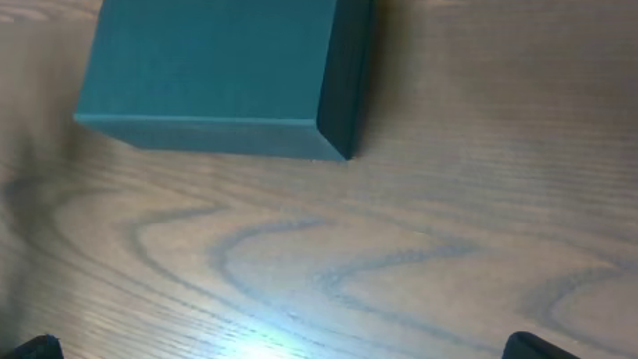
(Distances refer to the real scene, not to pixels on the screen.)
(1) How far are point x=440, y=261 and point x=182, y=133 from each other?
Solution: My estimate is 207 mm.
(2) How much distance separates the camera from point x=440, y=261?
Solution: About 316 mm.
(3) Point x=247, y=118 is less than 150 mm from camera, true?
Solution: No.
